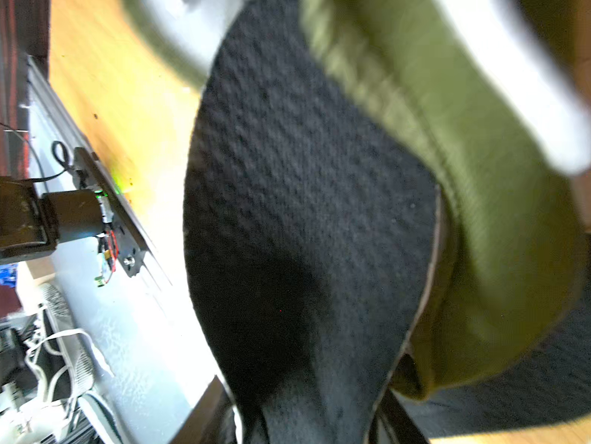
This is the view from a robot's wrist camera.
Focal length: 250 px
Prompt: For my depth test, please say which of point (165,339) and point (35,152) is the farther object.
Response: That would be point (35,152).

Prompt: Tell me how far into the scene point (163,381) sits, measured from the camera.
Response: 38.2 cm from the camera.

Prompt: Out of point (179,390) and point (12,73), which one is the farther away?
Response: Point (12,73) is the farther one.

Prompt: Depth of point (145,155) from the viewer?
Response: It's about 29.4 cm away.

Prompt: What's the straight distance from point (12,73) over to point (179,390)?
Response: roughly 59.9 cm

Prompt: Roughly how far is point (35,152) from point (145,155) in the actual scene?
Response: About 43.4 cm apart.

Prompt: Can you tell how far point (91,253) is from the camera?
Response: Maybe 44.2 cm.

